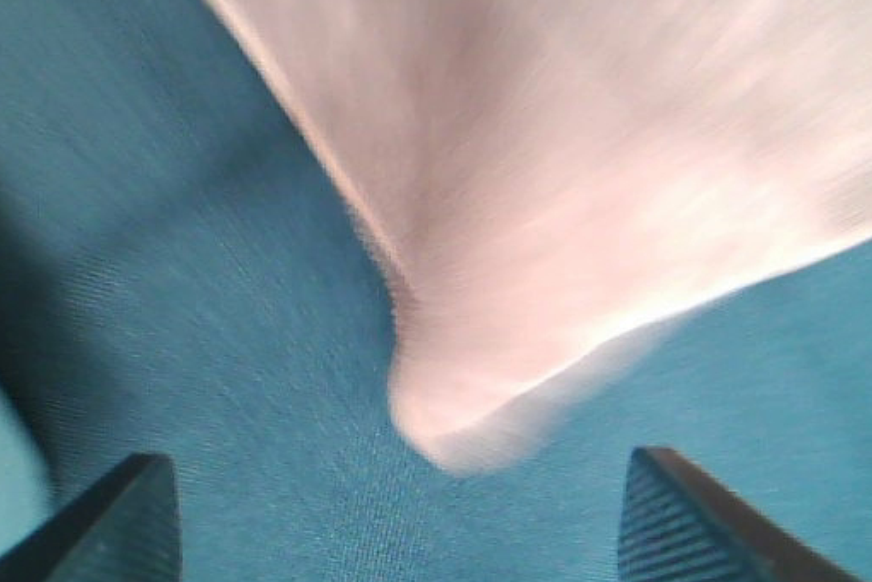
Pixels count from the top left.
How far does the arm still need to advance before the fingertips are even with the blue cloth near (87, 169) (cm)?
Around 18 cm forward.
how do i move the hand so it points straight at the blue cloth near (87, 169), left/right and up/down
Use cm.
10 cm to the left and 1 cm up, then it's aligned.
